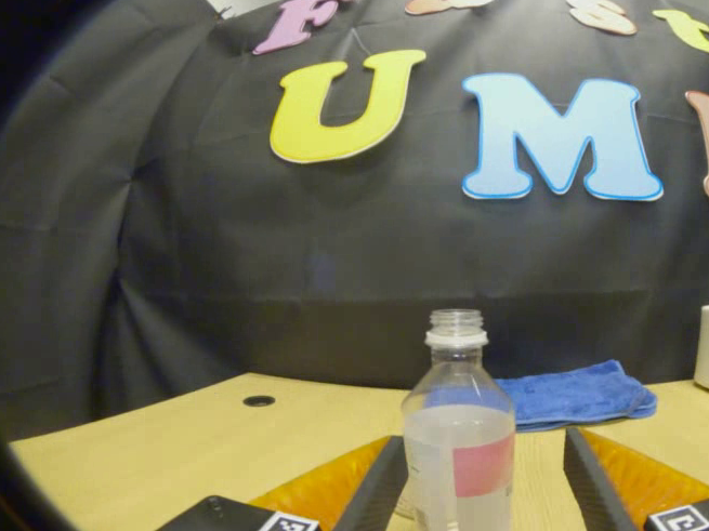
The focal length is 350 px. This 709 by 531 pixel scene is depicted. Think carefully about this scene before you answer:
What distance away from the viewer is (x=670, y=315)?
415mm

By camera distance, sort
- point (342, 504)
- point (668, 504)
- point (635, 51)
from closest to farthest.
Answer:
point (668, 504), point (342, 504), point (635, 51)

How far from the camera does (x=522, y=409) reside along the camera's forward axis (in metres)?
0.388

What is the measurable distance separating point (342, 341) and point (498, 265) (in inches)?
12.80

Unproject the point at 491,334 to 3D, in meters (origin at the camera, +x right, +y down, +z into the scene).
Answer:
(0.225, 0.133, 0.532)

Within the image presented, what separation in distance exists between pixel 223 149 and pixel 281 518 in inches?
34.03

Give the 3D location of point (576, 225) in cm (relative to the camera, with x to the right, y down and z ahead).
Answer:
(36.6, -8.4, 49.0)

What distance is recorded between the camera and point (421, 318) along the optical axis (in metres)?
0.582

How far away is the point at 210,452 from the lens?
1.182 feet

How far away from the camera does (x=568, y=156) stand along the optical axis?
0.498 metres

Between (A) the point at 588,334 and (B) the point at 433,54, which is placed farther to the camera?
(B) the point at 433,54

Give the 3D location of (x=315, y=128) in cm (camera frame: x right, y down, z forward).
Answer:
(-10.3, -32.5, 68.8)

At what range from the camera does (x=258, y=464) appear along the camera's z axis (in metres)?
0.338

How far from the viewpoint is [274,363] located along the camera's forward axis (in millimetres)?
702

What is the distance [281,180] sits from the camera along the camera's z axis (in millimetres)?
703

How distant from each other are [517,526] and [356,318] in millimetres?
478

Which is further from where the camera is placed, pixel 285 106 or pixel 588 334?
pixel 285 106

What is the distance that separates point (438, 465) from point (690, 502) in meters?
0.122

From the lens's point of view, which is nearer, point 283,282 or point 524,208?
point 524,208

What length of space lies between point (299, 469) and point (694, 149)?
0.916 m

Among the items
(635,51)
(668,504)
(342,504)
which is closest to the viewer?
(668,504)

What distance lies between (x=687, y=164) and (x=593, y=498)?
0.730 metres

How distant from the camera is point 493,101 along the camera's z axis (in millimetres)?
557
